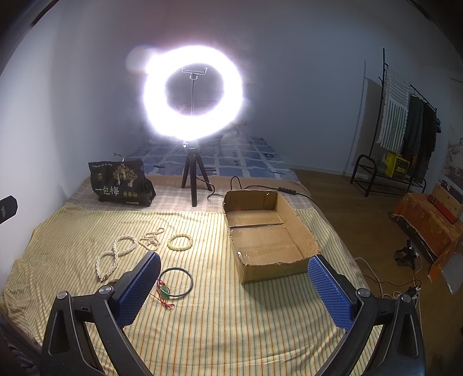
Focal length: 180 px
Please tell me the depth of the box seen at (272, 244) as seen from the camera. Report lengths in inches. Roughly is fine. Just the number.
16
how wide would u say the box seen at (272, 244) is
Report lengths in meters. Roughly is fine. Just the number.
0.18
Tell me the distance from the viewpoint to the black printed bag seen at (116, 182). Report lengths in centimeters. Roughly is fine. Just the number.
48
